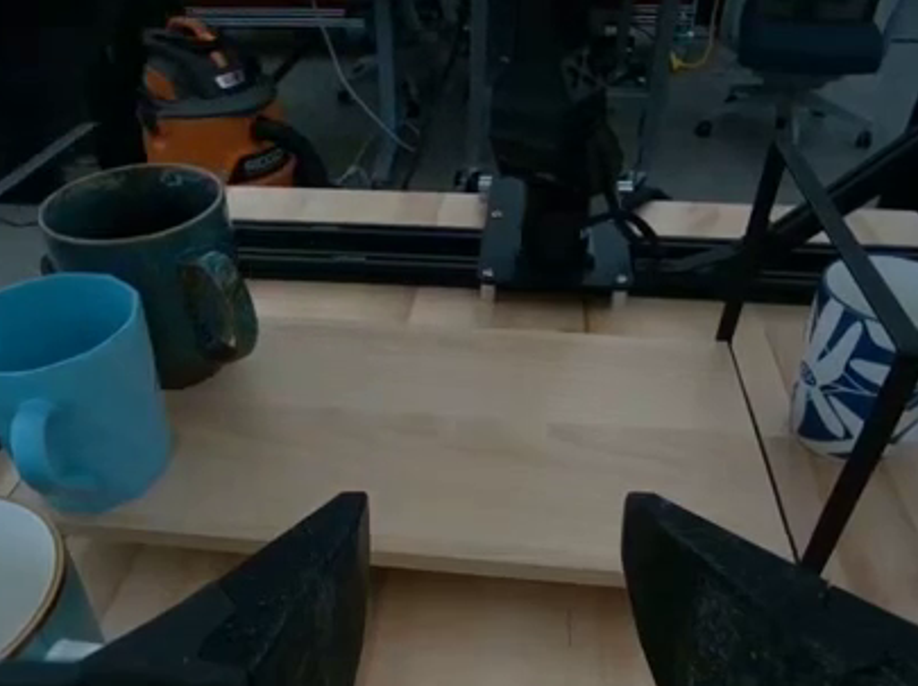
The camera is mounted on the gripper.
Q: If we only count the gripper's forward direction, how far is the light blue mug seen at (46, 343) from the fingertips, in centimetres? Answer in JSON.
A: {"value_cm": 26.5}
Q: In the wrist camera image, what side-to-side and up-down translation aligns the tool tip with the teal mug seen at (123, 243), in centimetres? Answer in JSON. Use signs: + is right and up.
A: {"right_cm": -17.0, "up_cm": 0.8}
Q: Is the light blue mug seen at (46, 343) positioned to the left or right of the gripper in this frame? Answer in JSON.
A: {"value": "left"}
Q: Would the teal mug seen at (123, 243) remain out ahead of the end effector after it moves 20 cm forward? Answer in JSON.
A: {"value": true}
